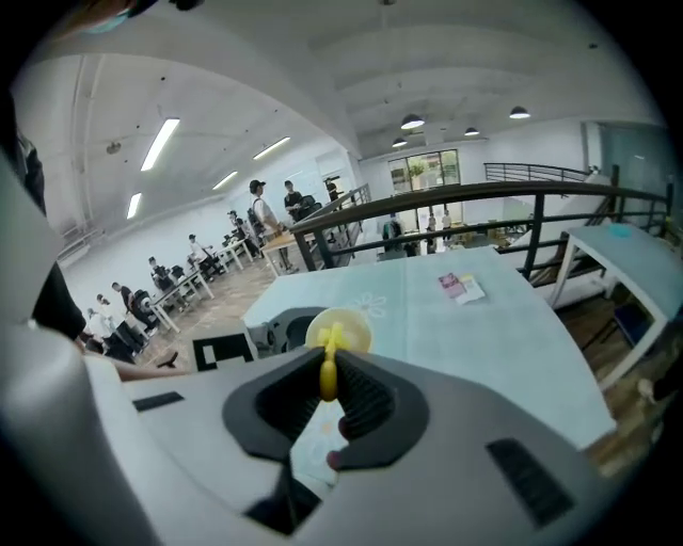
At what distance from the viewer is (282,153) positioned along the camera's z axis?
4.199m

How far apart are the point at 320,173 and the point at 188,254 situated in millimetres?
4752

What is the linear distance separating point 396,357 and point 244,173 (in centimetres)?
627.9

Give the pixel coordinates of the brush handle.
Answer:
[329,367]

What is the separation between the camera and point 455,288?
446 mm

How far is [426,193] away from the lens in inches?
27.05

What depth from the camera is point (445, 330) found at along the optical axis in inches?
14.29

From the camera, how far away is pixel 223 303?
9.143ft

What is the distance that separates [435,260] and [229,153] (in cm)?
576.8

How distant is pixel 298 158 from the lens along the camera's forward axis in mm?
4302

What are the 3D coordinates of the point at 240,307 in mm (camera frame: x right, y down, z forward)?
(-1547, 621, 2454)

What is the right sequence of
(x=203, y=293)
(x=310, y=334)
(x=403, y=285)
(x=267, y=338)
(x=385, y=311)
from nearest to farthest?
(x=267, y=338) → (x=310, y=334) → (x=385, y=311) → (x=403, y=285) → (x=203, y=293)

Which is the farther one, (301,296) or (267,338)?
(301,296)

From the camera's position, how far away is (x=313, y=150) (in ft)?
13.608

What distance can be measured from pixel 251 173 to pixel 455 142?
735.3 centimetres

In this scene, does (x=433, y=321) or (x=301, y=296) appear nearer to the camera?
(x=433, y=321)

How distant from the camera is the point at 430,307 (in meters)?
0.444

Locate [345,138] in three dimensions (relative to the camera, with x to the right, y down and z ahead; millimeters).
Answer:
(255, -2783, 2812)
